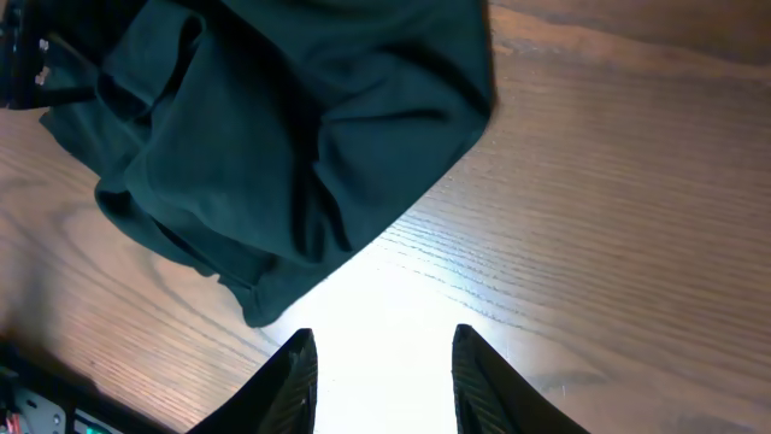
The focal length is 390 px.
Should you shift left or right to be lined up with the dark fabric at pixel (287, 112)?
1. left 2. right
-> 1. left
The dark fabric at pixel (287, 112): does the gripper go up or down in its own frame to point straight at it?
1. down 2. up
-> 2. up
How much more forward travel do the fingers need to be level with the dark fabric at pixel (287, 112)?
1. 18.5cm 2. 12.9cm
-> 1. 18.5cm
